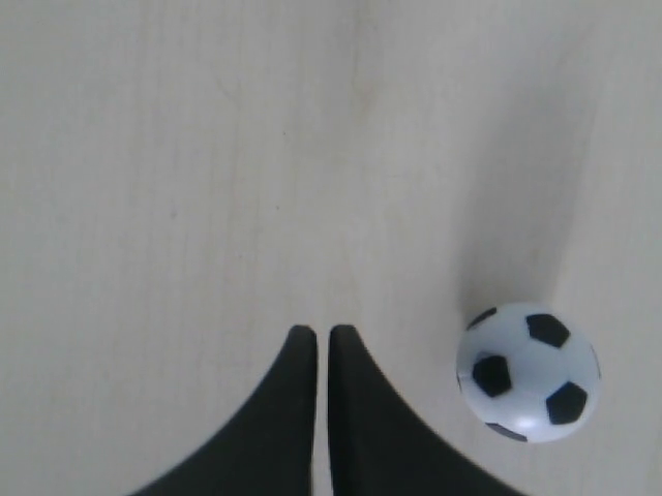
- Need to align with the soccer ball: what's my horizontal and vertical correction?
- 47 mm to the right and 2 mm down should do it.
